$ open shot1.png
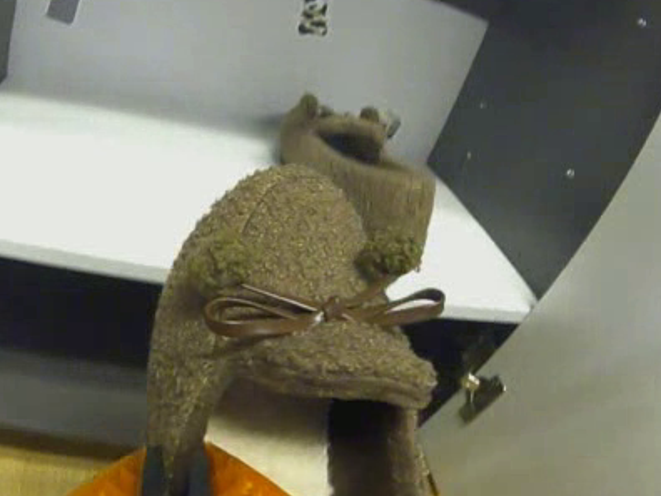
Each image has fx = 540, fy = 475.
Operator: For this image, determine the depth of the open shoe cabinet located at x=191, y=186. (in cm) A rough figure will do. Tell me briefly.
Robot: Somewhere near 42 centimeters.
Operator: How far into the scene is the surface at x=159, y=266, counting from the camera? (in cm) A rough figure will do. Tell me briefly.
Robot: 31 centimeters.
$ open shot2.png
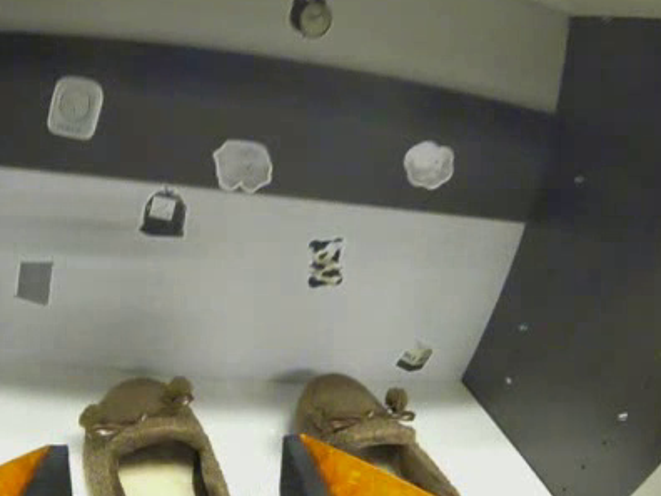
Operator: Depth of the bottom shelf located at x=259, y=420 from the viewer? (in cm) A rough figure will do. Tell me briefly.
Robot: It's roughly 47 centimeters from the lens.
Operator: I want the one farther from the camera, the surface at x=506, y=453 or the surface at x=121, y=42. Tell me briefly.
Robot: The surface at x=506, y=453, I'd say.
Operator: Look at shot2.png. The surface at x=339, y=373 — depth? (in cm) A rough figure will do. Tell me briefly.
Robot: The surface at x=339, y=373 sits about 54 centimeters away.
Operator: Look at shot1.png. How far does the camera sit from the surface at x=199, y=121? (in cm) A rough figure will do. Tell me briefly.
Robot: About 55 centimeters.
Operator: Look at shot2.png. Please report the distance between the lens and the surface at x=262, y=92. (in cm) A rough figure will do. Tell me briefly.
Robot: About 40 centimeters from the camera.
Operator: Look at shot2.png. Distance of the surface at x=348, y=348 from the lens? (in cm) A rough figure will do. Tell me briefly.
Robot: Roughly 53 centimeters from the viewpoint.
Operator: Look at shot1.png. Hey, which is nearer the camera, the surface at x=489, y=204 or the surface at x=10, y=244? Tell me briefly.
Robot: The surface at x=10, y=244 is nearer.
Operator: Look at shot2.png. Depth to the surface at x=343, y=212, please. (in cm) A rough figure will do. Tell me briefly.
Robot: About 47 centimeters.
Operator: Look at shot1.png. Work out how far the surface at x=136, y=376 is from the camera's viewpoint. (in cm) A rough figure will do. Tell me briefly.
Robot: I'd say 44 centimeters.
